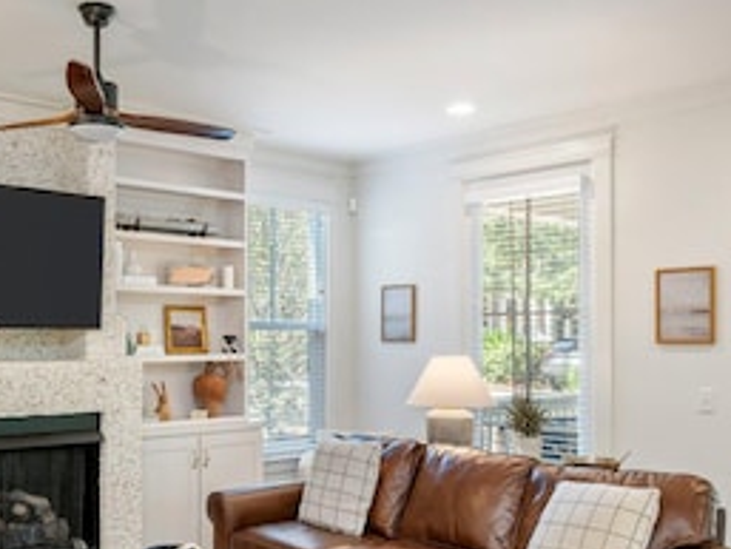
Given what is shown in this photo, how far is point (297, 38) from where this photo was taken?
12.6ft

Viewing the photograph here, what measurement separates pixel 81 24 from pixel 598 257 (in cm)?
304

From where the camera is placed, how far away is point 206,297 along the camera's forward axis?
5.45 metres

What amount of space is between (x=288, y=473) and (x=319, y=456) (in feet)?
5.24

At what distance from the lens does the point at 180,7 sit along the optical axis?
3427 millimetres

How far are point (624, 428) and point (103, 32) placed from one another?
3366 millimetres

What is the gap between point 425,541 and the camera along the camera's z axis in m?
3.96

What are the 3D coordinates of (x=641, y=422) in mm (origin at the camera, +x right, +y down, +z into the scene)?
(1448, 815, 4916)

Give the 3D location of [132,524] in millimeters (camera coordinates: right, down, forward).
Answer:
(-1236, 1323, 4386)

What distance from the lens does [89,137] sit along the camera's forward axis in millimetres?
3222

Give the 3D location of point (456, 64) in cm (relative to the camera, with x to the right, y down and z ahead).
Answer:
(39, -95, 428)

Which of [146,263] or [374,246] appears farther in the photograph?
[374,246]

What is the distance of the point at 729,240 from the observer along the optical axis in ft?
15.4

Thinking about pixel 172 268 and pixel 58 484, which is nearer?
pixel 58 484

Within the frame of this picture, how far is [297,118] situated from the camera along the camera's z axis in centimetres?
518

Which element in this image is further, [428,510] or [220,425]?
[220,425]

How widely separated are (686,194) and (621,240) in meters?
0.39

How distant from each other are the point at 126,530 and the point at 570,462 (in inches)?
88.1

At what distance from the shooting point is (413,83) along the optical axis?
14.9 ft

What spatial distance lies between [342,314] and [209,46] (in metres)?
2.82

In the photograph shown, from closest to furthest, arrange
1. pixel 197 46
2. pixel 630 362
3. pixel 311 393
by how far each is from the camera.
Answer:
1. pixel 197 46
2. pixel 630 362
3. pixel 311 393

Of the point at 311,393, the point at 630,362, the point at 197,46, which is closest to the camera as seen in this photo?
the point at 197,46

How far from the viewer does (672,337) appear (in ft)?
15.8
